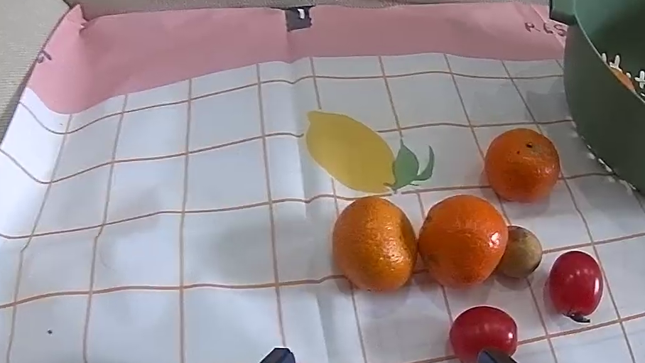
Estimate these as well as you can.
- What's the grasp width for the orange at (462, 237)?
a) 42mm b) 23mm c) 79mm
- a
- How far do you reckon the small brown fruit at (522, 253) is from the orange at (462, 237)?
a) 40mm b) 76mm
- a
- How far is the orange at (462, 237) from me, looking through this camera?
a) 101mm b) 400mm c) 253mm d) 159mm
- c
